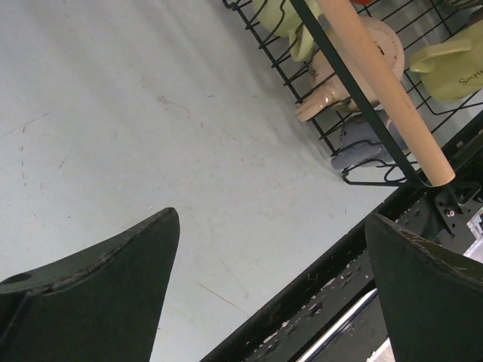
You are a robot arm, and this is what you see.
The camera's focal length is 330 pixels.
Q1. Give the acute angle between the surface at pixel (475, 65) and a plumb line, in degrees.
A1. 6

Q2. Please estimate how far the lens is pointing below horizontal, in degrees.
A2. 75

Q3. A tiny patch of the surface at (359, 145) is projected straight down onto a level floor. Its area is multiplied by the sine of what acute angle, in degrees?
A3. 9

